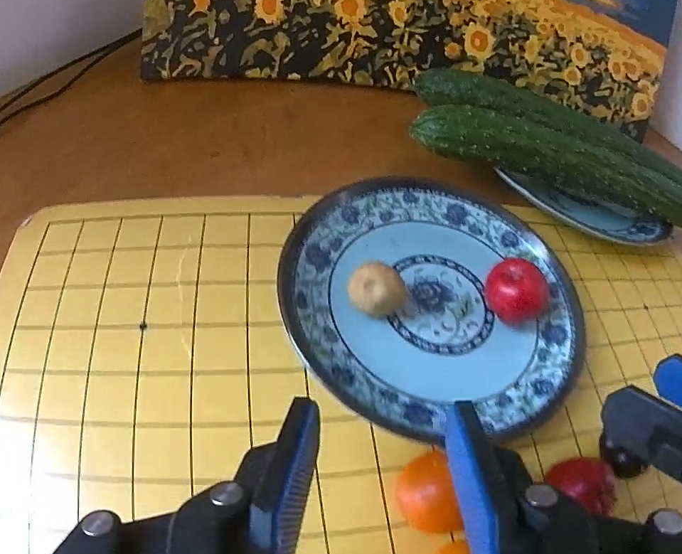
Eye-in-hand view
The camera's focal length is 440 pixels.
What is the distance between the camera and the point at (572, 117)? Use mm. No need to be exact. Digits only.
249
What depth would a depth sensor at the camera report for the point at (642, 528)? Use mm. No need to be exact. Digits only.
57
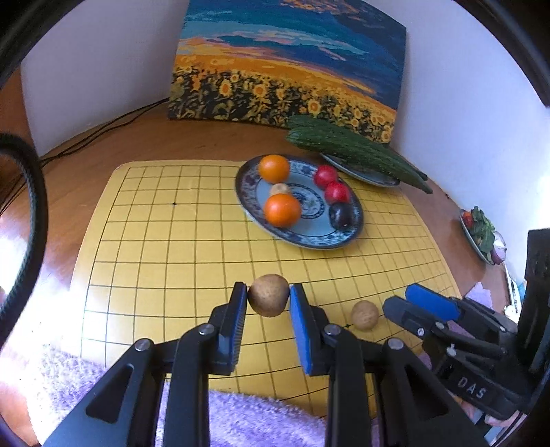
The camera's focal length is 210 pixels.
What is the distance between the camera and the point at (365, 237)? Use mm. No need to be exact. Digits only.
223
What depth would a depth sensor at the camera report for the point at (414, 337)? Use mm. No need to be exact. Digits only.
154
